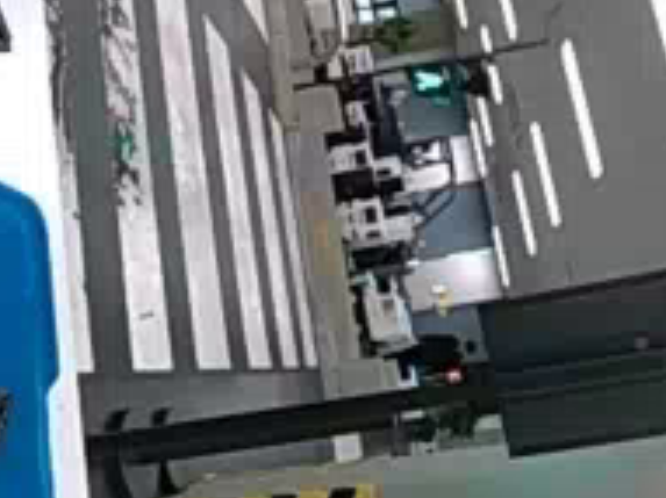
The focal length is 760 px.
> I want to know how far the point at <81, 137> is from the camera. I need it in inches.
The camera is 101.0 in from the point at <81, 137>.
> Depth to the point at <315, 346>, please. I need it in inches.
265.4 in or so.
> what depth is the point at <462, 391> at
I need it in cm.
It's roughly 161.6 cm from the lens.
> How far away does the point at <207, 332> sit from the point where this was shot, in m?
It's 3.630 m away.
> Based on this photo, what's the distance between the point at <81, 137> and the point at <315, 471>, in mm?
Roughly 1435 mm.
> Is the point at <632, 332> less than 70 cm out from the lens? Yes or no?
No.
